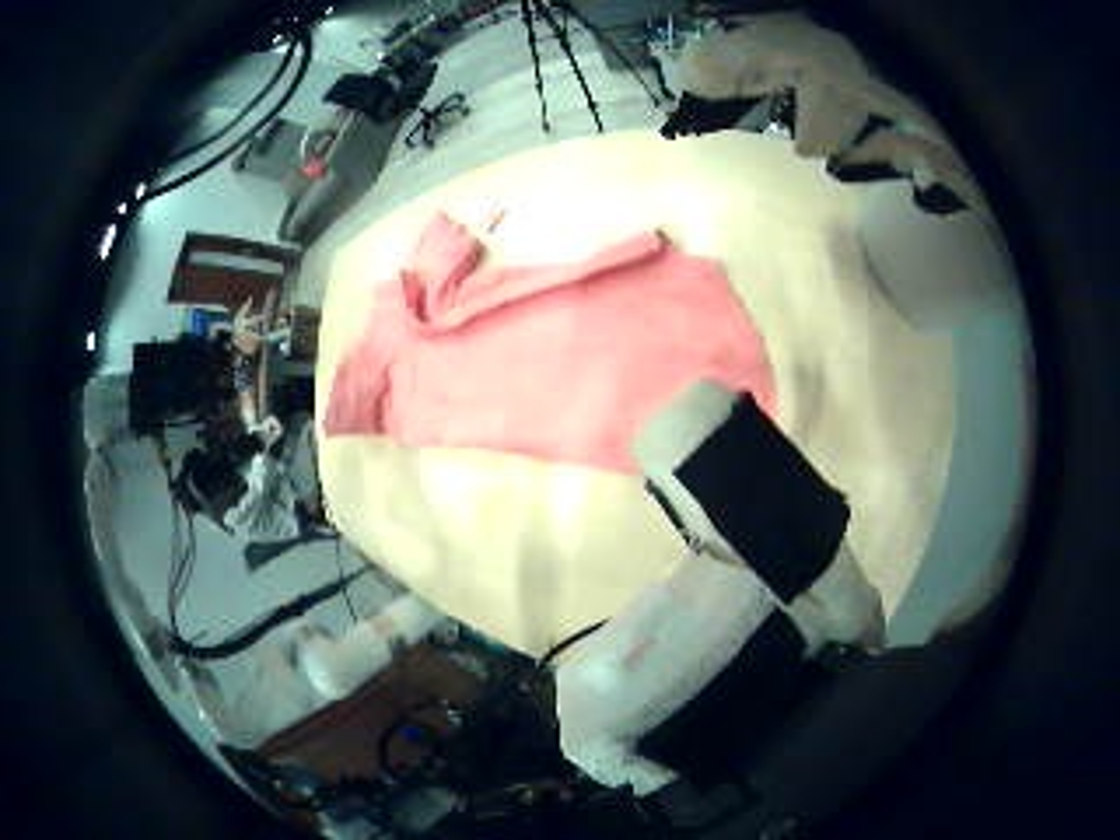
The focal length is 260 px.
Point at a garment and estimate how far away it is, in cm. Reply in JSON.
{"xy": [530, 358], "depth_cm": 28.2}
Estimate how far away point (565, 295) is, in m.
0.26
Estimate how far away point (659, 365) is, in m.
0.23
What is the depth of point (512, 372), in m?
0.29
